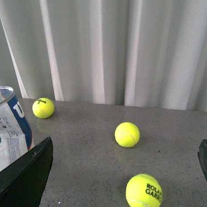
[INFO] planar TCP move to the ball @ (143, 190): right by 53mm, then down by 213mm
[INFO] the can @ (1, 125) left-right relation to gripper: left
[INFO] gripper advance to level with the can @ (1, 125): 143mm
[INFO] the ball @ (143, 190) camera range: 303mm
